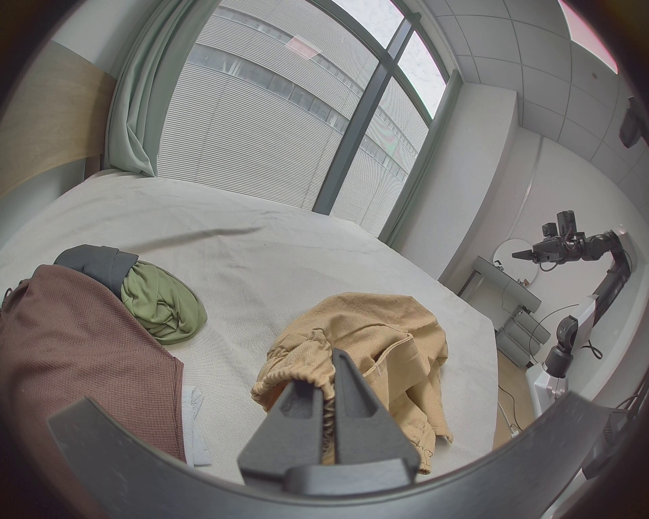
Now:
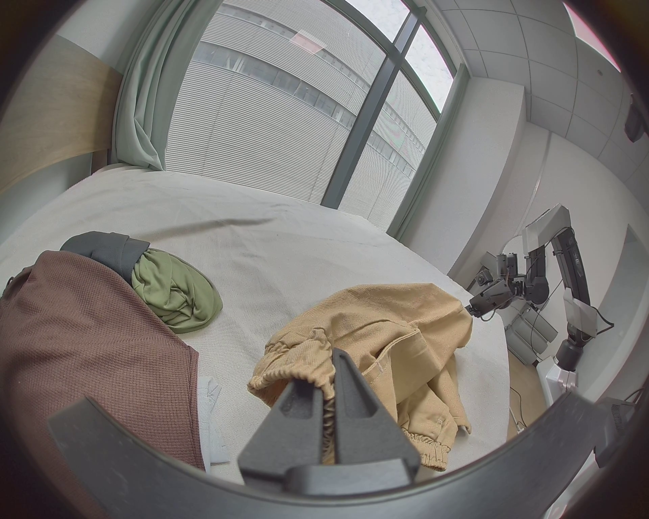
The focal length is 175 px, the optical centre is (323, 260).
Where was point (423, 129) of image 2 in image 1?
[416, 134]
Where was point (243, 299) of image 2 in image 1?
[227, 311]
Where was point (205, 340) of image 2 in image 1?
[190, 351]
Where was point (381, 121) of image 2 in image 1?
[374, 126]
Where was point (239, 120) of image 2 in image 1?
[231, 126]
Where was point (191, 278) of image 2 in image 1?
[177, 292]
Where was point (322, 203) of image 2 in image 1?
[314, 209]
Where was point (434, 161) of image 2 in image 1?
[426, 166]
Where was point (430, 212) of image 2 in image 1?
[422, 217]
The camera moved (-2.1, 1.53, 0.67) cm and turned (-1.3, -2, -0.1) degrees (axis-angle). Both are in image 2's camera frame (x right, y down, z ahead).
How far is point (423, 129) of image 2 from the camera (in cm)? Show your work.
Same point in image 1: (416, 134)
Lens distortion: too large to triangulate
Estimated depth ≈ 153.5 cm
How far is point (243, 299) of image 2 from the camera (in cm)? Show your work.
Same point in image 1: (227, 311)
Lens distortion: too large to triangulate
Estimated depth ≈ 25.2 cm
